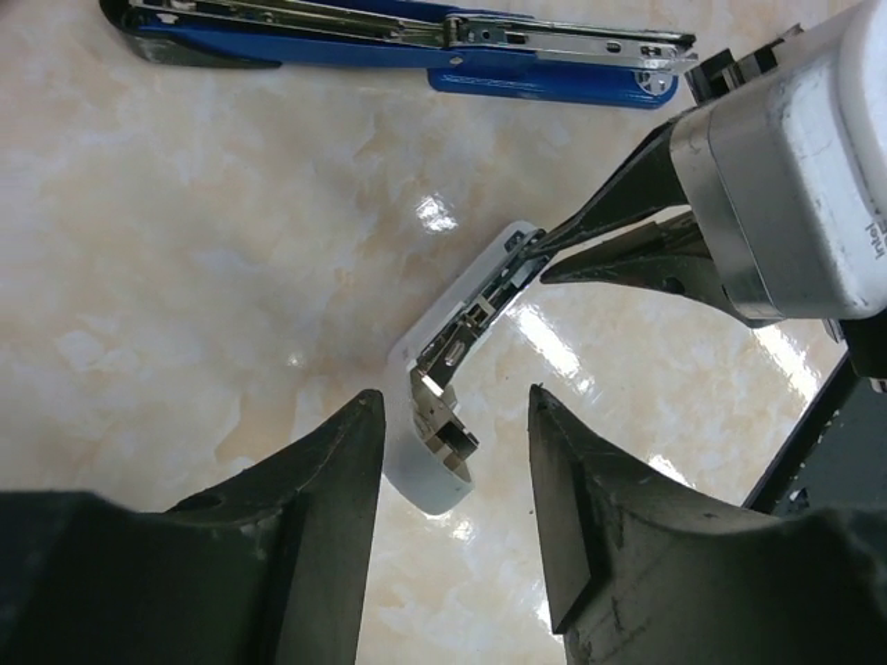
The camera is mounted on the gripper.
The Euclidean distance from the gripper fingertips to the blue stapler is 18.4 centimeters.
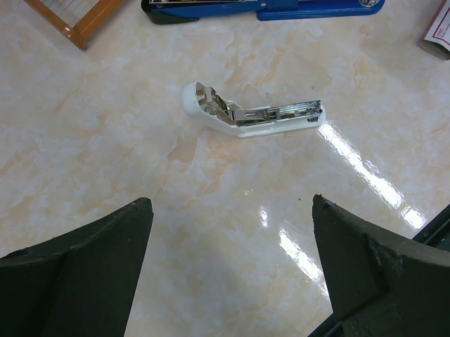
The Euclidean distance from the gripper fingertips to the small white stapler at <218, 112> is 12.0 centimeters.
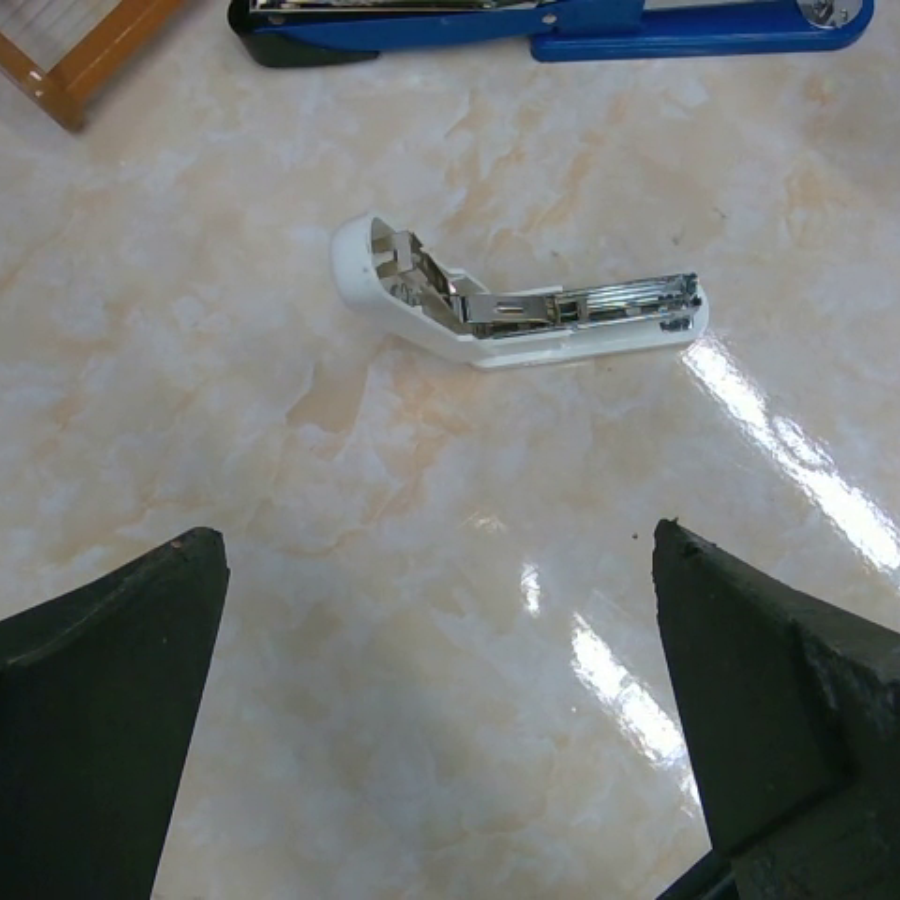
The Euclidean distance from the gripper fingertips to the blue stapler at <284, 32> is 28.3 centimeters.
